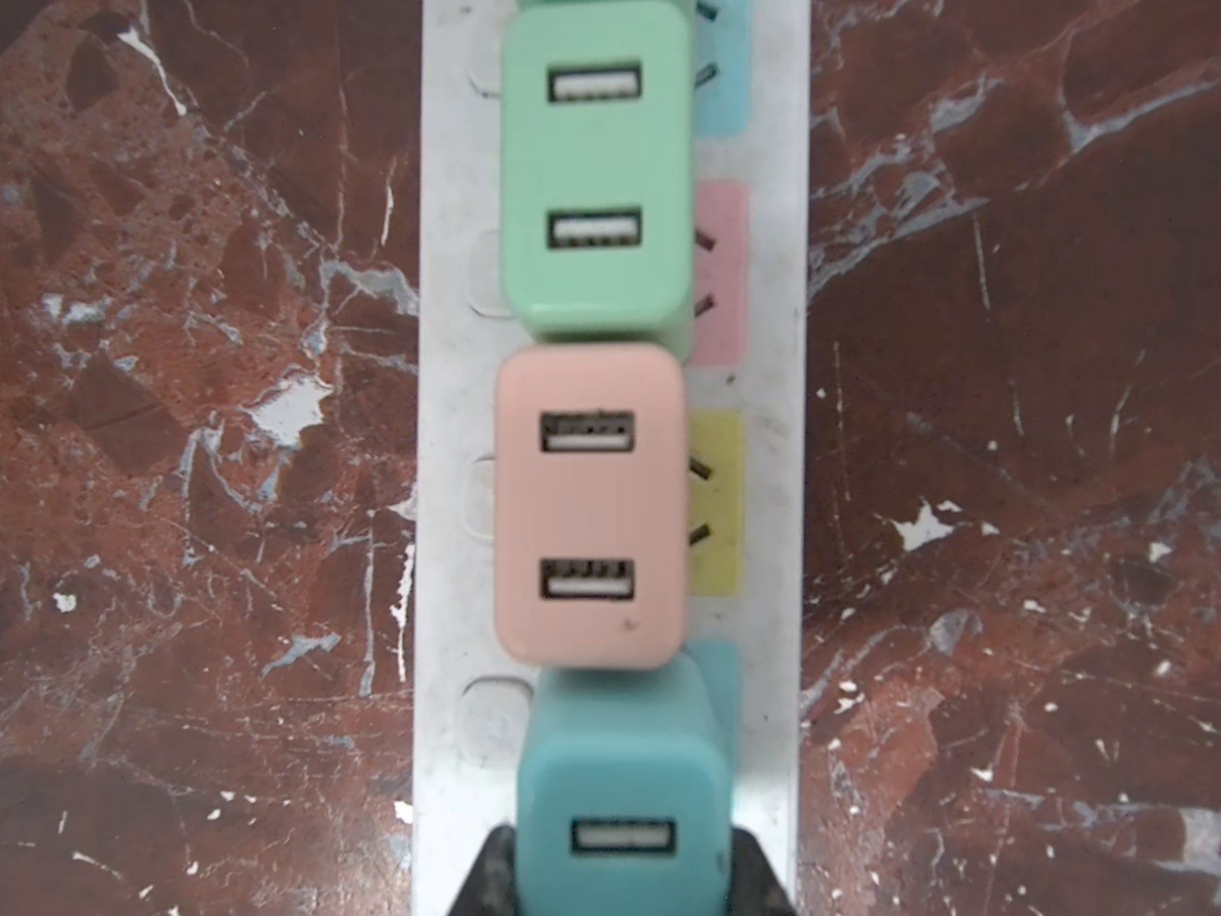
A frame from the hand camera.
The pink plug at (590, 504) is roughly 2.5 cm across.
Out of the teal plug at (618, 762) and the white power strip, the one further from the camera is the white power strip.
Looking through the camera, the pink plug at (590, 504) is about 8.7 cm away.
